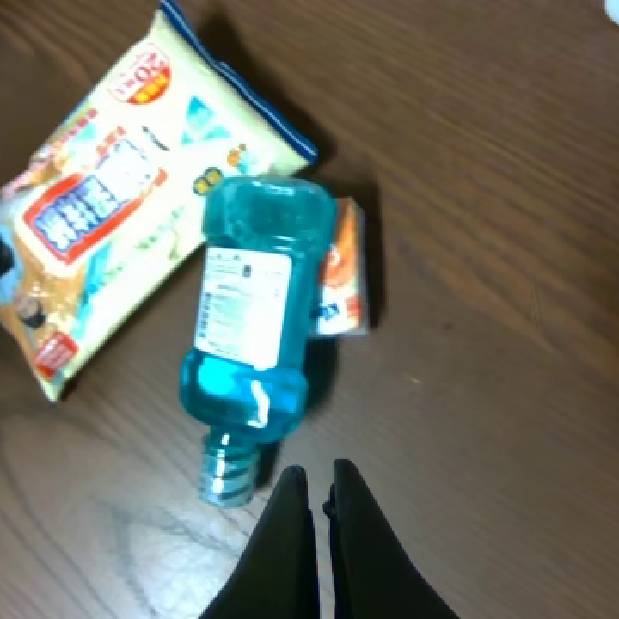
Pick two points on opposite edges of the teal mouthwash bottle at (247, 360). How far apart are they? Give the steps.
Real size ≈ 17.1 cm
Edges: (225, 506), (276, 180)
Size in pixels = √((276 - 225)² + (506 - 180)²) = 330 px
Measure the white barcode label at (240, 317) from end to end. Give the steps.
Real size ≈ 5.6 cm
Edges: (234, 360), (250, 251)
Size in pixels = √((250 - 234)² + (360 - 251)²) = 110 px
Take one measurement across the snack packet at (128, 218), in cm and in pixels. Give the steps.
Real size ≈ 10.7 cm
Edges: (50, 138), (176, 267)
Size in pixels = √((176 - 50)² + (267 - 138)²) = 180 px
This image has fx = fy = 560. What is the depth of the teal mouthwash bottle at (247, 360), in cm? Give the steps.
Depth = focal length × real size / size in pixels = 560 × 17.1 / 330 = 29.0 cm
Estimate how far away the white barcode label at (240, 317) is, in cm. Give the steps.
Depth = focal length × real size / size in pixels = 560 × 5.6 / 110 = 28.5 cm
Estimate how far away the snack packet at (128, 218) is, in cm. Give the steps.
Depth = focal length × real size / size in pixels = 560 × 10.7 / 180 = 33.3 cm
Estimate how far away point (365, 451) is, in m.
0.310
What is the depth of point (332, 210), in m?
0.284
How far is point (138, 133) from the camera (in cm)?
32.1
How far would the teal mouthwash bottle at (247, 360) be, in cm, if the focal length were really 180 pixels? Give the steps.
Depth = focal length × real size / size in pixels = 180 × 17.1 / 330 = 9.3 cm
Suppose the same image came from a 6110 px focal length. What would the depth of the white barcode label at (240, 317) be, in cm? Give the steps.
Depth = focal length × real size / size in pixels = 6110 × 5.6 / 110 = 311.1 cm
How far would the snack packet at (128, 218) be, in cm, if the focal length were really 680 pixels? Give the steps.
Depth = focal length × real size / size in pixels = 680 × 10.7 / 180 = 40.4 cm
